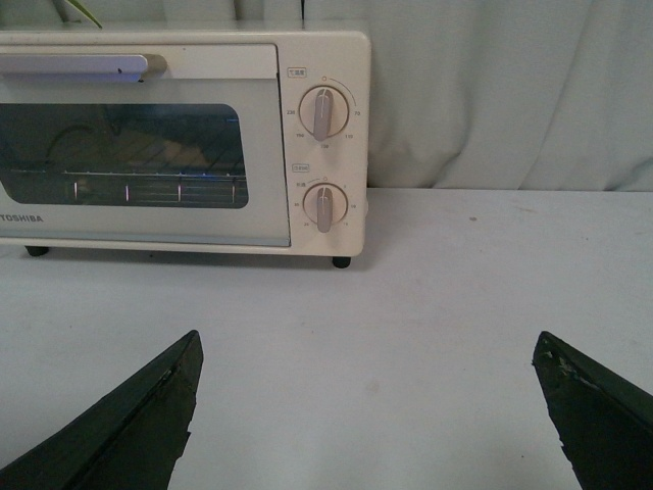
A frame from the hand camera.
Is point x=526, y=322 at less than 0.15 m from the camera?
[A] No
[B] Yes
A
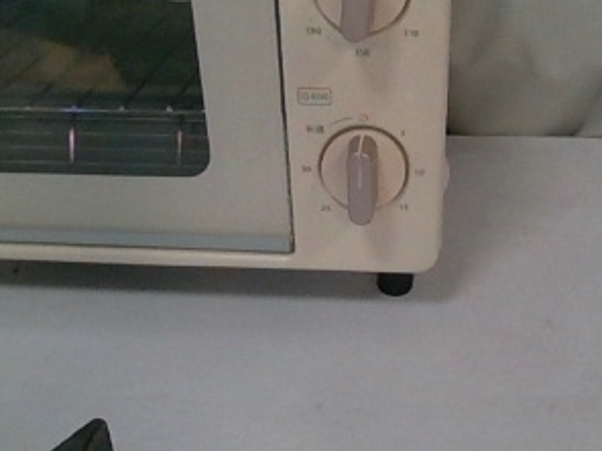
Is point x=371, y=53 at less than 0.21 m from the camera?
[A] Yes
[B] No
B
